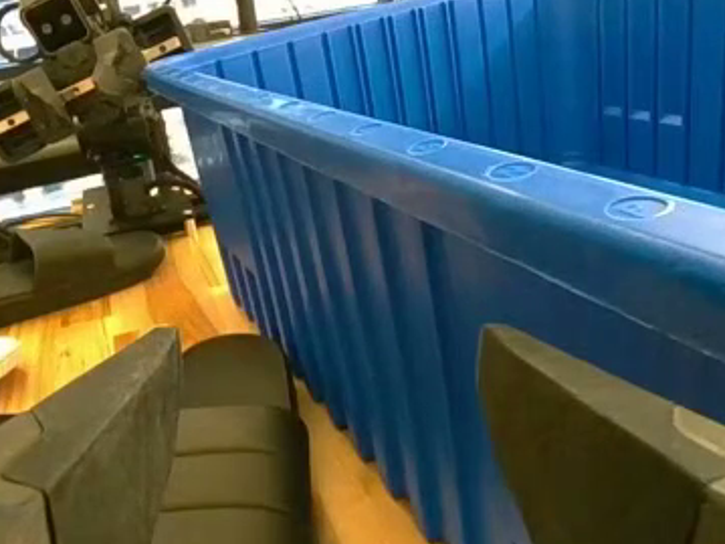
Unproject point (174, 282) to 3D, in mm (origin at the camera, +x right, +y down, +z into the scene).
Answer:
(-177, 10, 603)

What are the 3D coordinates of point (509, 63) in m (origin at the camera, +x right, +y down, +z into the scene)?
(0.139, -0.200, 0.643)

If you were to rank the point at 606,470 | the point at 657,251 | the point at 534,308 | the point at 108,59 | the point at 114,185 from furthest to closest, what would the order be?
the point at 114,185 → the point at 108,59 → the point at 534,308 → the point at 657,251 → the point at 606,470

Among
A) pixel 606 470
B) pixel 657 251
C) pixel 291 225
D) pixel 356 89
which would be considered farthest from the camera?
pixel 356 89

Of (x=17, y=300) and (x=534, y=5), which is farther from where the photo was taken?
(x=534, y=5)

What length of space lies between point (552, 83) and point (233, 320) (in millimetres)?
397

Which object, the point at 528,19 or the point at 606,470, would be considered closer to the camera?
the point at 606,470

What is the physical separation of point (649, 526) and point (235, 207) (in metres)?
0.363

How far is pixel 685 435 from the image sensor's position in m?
0.074

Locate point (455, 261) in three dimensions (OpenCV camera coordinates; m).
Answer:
(0.026, -0.003, 0.195)

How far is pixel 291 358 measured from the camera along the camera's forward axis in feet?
1.373

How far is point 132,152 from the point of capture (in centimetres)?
68.3

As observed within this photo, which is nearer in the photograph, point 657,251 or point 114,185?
point 657,251

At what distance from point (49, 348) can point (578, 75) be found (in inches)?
21.76

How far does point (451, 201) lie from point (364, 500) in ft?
0.731

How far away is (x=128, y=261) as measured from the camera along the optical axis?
0.611 m

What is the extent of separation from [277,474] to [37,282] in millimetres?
388

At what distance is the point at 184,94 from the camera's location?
35.6 centimetres

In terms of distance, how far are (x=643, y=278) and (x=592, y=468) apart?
1.88 inches

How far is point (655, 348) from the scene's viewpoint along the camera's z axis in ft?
0.449

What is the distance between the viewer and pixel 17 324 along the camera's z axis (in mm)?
545

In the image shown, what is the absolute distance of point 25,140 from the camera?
0.525m

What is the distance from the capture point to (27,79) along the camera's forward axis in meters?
0.503
